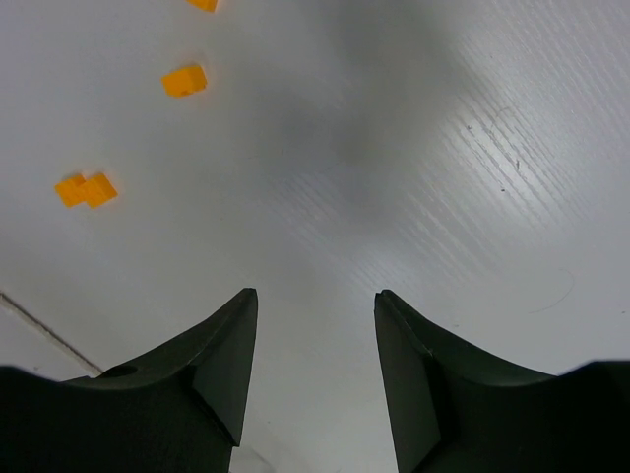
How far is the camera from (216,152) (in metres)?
0.218

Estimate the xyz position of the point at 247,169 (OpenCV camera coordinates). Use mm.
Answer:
(-42, -40, 219)

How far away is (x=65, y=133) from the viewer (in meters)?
0.232

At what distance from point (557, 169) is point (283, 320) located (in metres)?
0.182

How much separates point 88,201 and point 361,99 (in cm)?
17.9

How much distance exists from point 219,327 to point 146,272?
189 millimetres

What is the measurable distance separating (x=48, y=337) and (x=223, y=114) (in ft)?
0.808

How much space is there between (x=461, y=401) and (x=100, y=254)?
0.272 meters

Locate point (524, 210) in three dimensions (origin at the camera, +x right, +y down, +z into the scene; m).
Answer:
(0.104, -0.016, 0.199)

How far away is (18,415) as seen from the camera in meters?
0.036

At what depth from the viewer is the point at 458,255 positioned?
0.711ft

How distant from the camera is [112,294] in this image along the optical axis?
281mm

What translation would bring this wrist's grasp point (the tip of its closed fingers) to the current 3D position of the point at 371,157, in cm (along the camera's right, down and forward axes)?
(2.9, -6.5, 5.3)

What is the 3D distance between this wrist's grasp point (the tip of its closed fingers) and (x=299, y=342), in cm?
12.8

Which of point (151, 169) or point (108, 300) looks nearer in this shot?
point (151, 169)

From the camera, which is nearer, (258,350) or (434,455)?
(434,455)

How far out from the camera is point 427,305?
0.235 metres

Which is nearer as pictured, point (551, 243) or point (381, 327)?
point (381, 327)

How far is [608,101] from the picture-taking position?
0.559 ft

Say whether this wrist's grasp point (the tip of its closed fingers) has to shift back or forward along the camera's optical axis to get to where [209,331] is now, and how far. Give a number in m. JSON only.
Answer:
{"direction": "back", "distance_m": 0.049}

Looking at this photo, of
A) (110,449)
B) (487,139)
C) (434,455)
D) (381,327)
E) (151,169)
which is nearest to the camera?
(110,449)

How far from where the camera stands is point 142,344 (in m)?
0.298

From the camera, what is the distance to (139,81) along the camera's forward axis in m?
0.209

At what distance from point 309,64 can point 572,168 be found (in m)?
0.137

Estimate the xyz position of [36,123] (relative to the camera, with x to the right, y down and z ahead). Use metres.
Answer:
(-0.173, -0.071, 0.232)

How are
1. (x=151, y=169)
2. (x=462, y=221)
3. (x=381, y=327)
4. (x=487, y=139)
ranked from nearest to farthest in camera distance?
(x=381, y=327) < (x=487, y=139) < (x=462, y=221) < (x=151, y=169)

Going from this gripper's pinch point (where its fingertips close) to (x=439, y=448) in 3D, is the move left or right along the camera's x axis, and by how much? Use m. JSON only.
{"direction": "right", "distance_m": 0.025}
